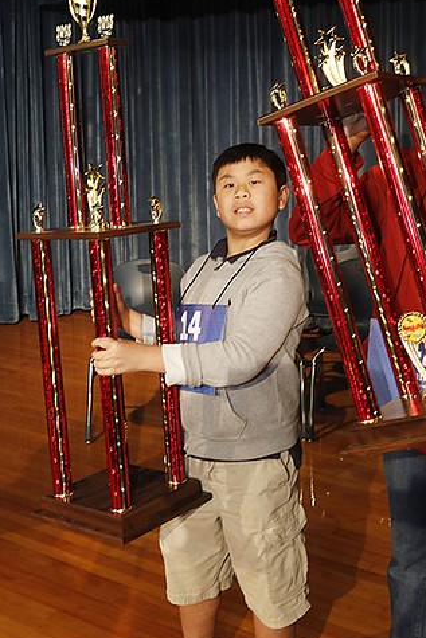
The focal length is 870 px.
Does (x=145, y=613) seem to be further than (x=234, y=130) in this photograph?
No

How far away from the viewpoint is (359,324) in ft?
13.0

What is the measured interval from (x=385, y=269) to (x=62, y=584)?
5.57ft

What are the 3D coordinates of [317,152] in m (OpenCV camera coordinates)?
(0.75, -1.18, 6.09)

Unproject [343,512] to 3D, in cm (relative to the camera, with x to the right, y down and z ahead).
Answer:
(46, 67, 313)

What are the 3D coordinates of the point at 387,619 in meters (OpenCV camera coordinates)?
(0.47, 0.80, 2.43)

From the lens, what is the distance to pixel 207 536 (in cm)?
194

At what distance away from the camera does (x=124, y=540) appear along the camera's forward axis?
5.39 ft

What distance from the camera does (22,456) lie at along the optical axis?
3824 millimetres

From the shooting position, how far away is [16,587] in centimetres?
271

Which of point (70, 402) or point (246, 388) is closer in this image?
point (246, 388)

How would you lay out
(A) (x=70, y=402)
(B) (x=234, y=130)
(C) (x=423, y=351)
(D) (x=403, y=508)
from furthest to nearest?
(B) (x=234, y=130)
(A) (x=70, y=402)
(D) (x=403, y=508)
(C) (x=423, y=351)

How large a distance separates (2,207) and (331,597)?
4855 millimetres

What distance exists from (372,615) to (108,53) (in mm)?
1669

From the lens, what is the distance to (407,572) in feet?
5.83

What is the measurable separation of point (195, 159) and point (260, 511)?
5.24 meters

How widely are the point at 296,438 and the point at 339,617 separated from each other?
0.83 meters

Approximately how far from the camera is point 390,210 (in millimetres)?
1626

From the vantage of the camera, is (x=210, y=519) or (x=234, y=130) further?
(x=234, y=130)

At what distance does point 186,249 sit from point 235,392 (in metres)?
5.23

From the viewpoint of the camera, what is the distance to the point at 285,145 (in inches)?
56.2

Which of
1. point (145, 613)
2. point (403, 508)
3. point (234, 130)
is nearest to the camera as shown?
point (403, 508)

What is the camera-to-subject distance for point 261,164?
5.57 feet
